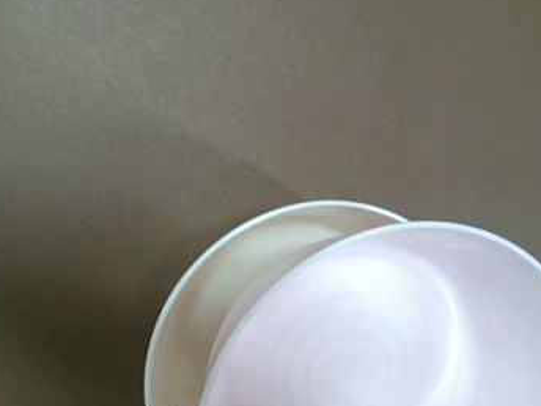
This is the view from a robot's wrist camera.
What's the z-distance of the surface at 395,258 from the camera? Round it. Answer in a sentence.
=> Looking through the camera, the surface at 395,258 is about 8 inches away.
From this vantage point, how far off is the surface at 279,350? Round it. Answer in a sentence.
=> The range from the camera to the surface at 279,350 is 8 inches.
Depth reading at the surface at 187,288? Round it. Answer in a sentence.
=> Measured from the camera, the surface at 187,288 is 9 inches away.
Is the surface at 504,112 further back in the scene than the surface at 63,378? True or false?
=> True.
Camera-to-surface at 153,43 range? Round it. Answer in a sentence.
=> The surface at 153,43 appears at a camera distance of 9 inches.
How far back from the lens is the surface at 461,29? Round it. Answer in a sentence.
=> The scene depth at the surface at 461,29 is 10 inches.
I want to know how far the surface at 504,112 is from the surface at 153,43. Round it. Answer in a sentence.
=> The surface at 504,112 and the surface at 153,43 sit about 6 inches from each other.
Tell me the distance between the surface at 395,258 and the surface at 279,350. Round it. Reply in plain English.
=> Straight-line distance, the surface at 395,258 to the surface at 279,350: 2 inches.
